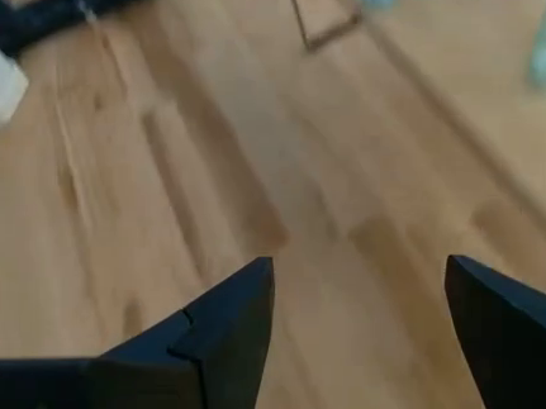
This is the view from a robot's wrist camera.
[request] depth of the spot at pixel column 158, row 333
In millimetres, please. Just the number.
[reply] 68
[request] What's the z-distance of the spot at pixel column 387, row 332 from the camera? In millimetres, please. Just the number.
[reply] 305
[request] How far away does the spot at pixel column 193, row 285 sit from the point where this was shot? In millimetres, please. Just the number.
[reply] 372
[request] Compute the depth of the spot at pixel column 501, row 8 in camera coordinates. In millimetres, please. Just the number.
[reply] 232
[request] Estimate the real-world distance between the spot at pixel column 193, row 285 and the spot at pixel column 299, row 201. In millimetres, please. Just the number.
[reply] 119
